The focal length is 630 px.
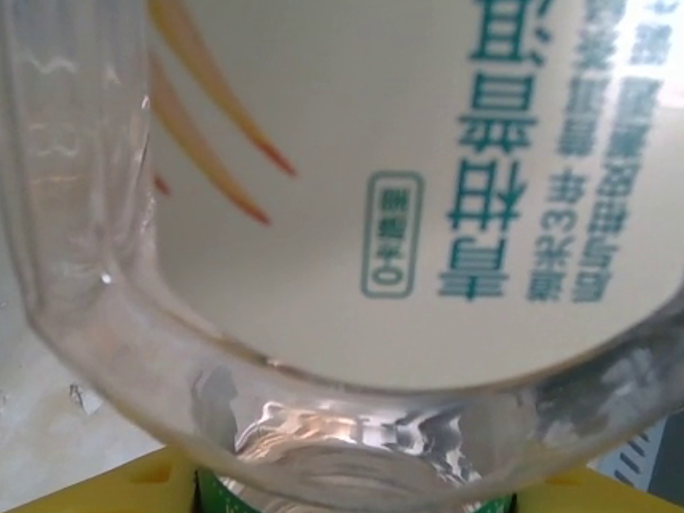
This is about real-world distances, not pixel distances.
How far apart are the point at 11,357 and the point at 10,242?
41mm

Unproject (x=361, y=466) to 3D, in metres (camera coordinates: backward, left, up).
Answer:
(-0.059, -0.002, -0.020)

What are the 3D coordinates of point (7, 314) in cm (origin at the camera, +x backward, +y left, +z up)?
(-22.3, 11.9, -2.1)

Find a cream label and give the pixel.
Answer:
(373, 104)

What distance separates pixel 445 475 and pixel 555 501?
0.02 m

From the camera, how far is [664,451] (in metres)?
0.38

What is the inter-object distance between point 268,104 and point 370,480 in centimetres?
3.6

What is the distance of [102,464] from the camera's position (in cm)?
22.6

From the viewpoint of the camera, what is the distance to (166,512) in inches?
2.78

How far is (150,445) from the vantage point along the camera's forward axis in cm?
23.4

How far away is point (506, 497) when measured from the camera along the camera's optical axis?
0.237 feet

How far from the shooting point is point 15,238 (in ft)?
0.74

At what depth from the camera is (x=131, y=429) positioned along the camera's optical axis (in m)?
0.23

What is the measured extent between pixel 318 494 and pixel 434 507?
0.01 metres

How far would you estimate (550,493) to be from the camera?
76 mm
